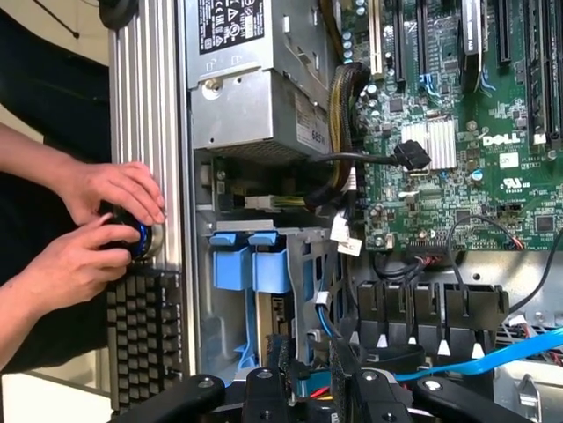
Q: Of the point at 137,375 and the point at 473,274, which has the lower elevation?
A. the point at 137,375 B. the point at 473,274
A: B. the point at 473,274
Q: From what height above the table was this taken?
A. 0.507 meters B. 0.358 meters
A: B. 0.358 meters
